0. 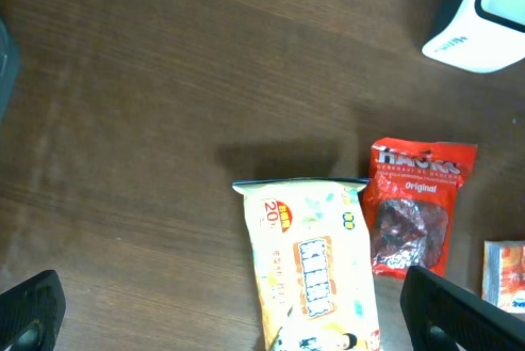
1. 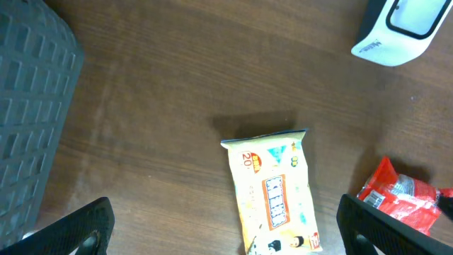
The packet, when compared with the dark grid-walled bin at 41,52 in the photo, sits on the right.
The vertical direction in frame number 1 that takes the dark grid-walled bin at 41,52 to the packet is down.
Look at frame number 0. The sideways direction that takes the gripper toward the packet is right.
